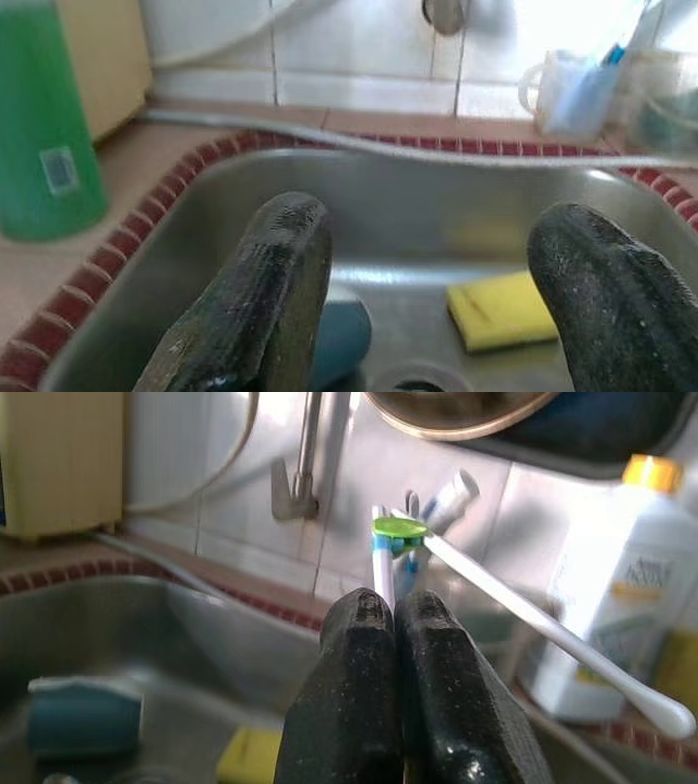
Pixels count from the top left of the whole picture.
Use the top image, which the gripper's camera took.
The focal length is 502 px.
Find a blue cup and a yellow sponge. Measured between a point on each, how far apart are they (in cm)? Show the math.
Blue cup: pixel (338, 341), depth ~ 37.3 cm
Yellow sponge: pixel (500, 311), depth ~ 45.6 cm
Gap in the image plane ~ 13.7 cm
Depth gap = 45.6 - 37.3 = 8.3 cm
Total distance = sqrt(gap in the image plane**2 + depth gap**2) = sqrt(13.7**2 + 8.3**2) = 16.0 cm
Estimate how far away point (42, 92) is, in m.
0.26
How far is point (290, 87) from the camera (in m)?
0.51
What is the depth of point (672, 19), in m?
0.48
